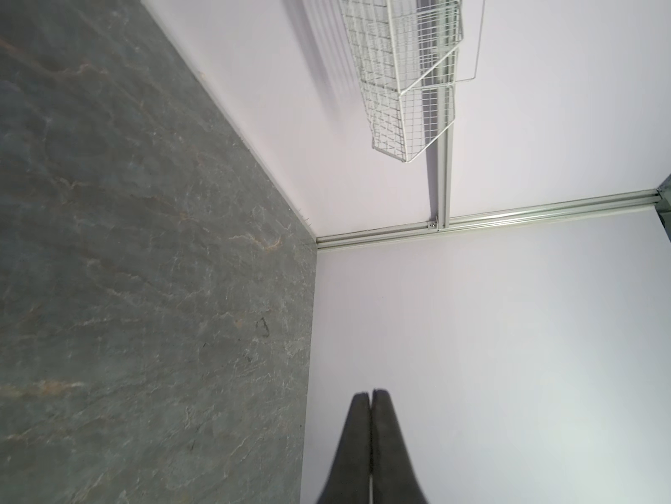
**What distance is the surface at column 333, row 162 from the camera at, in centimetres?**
65.3 cm

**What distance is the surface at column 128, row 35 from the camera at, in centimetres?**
35.9 cm

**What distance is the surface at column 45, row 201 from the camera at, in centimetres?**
26.9 cm

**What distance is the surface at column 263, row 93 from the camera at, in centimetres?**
51.8 cm

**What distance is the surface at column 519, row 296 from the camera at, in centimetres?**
69.6 cm

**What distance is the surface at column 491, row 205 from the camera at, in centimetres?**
75.9 cm

